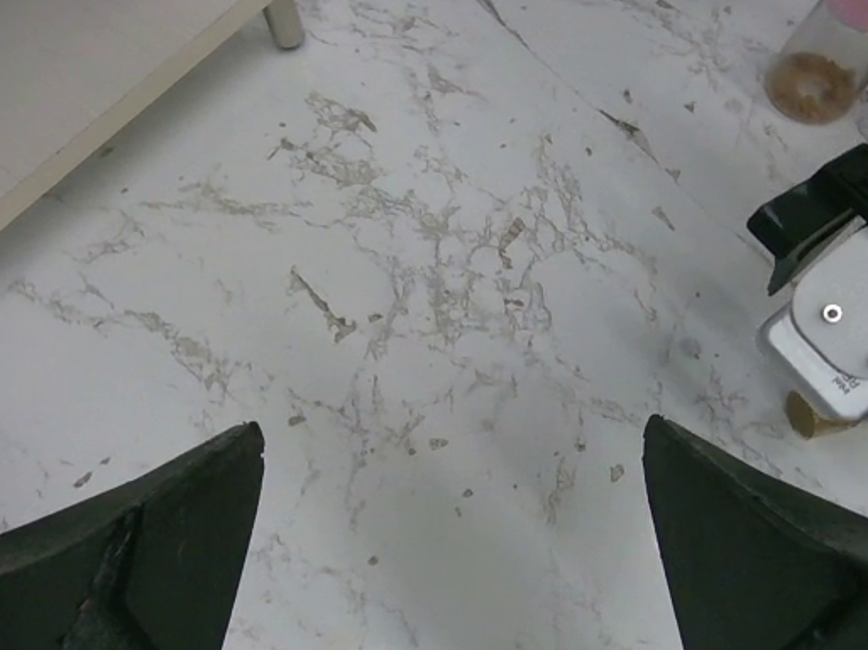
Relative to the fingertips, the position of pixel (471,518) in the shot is lower.
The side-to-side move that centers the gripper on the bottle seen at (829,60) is 243mm right.
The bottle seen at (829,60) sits 425mm from the camera.
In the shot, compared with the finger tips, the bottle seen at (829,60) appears higher.
